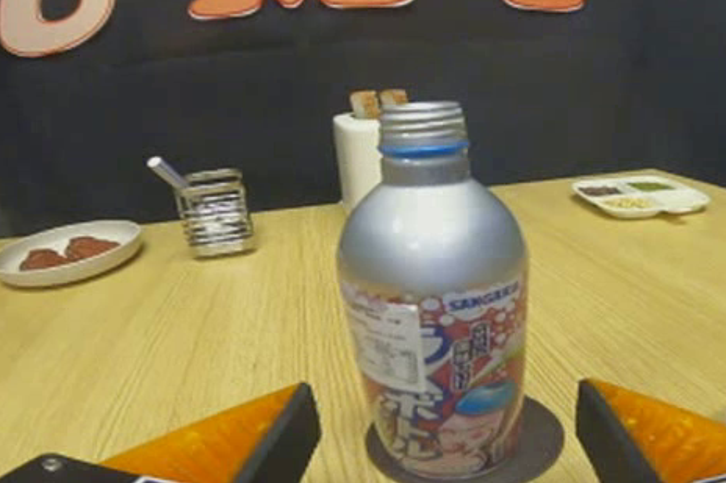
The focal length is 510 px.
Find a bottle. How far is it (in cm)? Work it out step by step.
Pixel: (435, 305)
Opposite edges: (340, 290), (528, 290)
Size in pixels = 528 - 340 = 188 px
Physical size ~ 6.2 cm
Distance from the camera = focal length * physical size / size in pixels = 510 * 6.2 / 188 = 16.8 cm
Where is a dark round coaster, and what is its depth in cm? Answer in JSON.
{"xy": [534, 444], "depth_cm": 19.6}
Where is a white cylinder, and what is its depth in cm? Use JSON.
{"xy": [355, 157], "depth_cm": 49.7}
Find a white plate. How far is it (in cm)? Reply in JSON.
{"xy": [68, 252], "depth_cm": 46.9}
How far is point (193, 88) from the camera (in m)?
0.651
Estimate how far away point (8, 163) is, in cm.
61.5
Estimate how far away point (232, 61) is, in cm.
65.1
